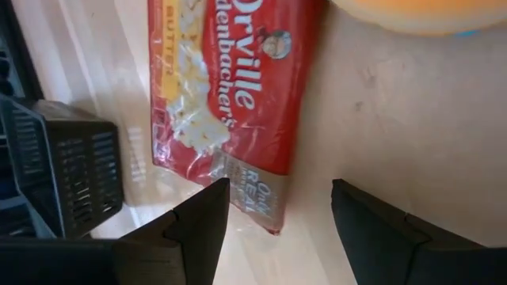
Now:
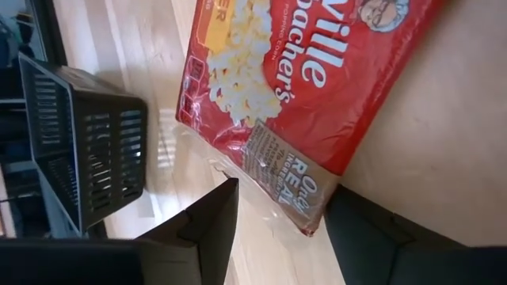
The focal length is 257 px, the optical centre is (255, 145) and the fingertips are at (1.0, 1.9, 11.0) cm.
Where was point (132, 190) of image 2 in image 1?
[112, 204]
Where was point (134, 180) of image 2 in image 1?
[112, 195]
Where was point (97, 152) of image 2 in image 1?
[74, 174]
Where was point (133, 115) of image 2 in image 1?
[104, 137]
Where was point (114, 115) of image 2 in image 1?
[87, 139]
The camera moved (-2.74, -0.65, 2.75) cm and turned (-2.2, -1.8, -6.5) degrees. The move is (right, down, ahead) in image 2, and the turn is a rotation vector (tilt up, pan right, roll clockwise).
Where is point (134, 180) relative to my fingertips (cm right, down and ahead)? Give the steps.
In image 1: (112, 195)
Lens distortion: small
With the camera's turn undone = (112, 195) rotated by (2.2, 1.8, 6.5) degrees = (119, 168)
Shift in x = 119 − 134 = -15 px
Pixels from centre = 119 − 255 = -136 px
Depth = (focal length × move right − pixels from centre × move ahead) / shift = (257 × (-2.74) − (-136) × 2.75) / (-15) = (-704.18 − (-374)) / (-15) = -330.18 / (-15) = 22.0 cm
Right of the camera ≈ -10.5 cm
Down from the camera ≈ 3.1 cm
From the fingertips = (right, down, depth) − fingertips = (-10.5, 3.1, 22.0) − (1.0, 1.9, 11.0) = (-11.5, 1.2, 11.0) cm
Between the fingers? no
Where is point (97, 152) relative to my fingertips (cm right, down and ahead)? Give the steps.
In image 1: (74, 174)
Lens distortion: small, but the parallax is too slight for a reliable depth
Depth by eye ≈ 18.0 cm
Right of the camera = (x − centre x) × depth / focal length = (97 − 255) × 18.0 / 257 = -11.1 cm
Down from the camera = (y − centre y) × depth / focal length = (152 − 145) × 18.0 / 257 = 0.5 cm
From the fingertips = (right, down, depth) − fingertips = (-11.1, 0.5, 18.0) − (1.0, 1.9, 11.0) = (-12.1, -1.4, 7.0) cm
Between the fingers? no
